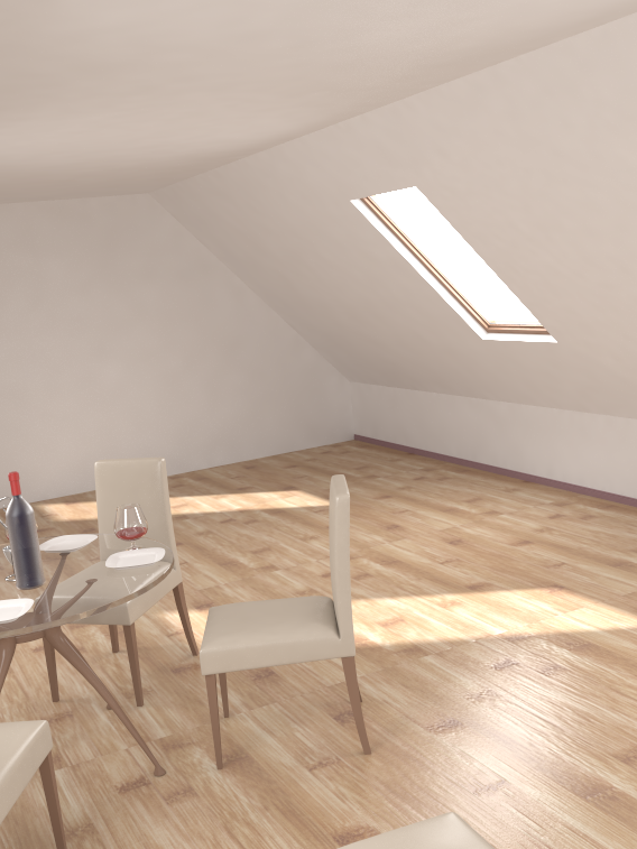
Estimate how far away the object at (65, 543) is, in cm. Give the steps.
Edge pixels: (40, 544), (94, 540)
Physical size ~ 23.2 cm
Size in pixels = sqrt((94 - 40)**2 + (544 - 540)**2) = 54 px
Focal length ~ 990 px
Distance = focal length * physical size / size in pixels = 990 * 23.2 / 54 = 425.3 cm
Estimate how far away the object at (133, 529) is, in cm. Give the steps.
Edge pixels: (133, 503), (133, 548)
Physical size ~ 18.5 cm
Size in pixels = 548 - 503 = 45 px
Distance = focal length * physical size / size in pixels = 990 * 18.5 / 45 = 407.0 cm
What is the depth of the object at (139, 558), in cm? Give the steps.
Edge pixels: (106, 561), (165, 554)
Physical size ~ 23.3 cm
Size in pixels = sqrt((165 - 106)**2 + (561 - 554)**2) = 59 px
Distance = focal length * physical size / size in pixels = 990 * 23.3 / 59 = 391.0 cm
